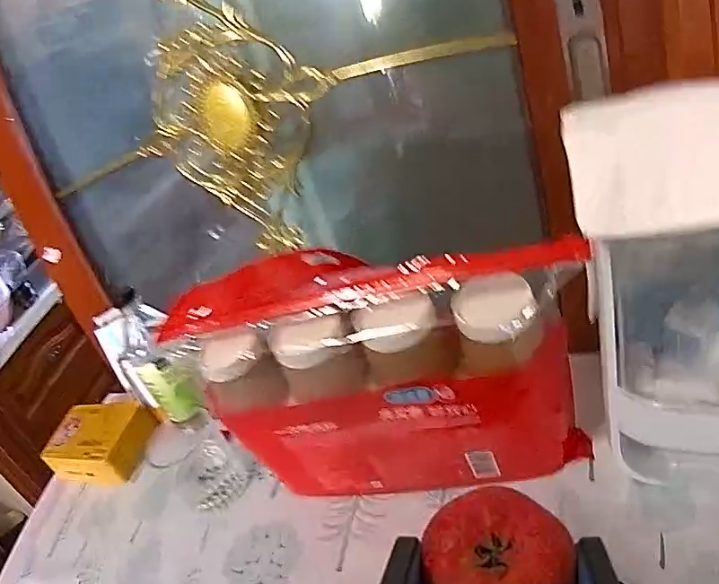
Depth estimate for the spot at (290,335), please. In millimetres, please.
Around 393 millimetres.
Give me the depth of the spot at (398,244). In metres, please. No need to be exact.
Around 0.59 metres.
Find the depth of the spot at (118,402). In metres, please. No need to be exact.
Around 0.77 metres.
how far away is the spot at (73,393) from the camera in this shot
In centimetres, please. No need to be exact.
Around 155 centimetres.
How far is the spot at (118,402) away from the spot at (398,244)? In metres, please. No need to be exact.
Around 0.49 metres.
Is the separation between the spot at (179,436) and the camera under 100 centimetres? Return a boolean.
True
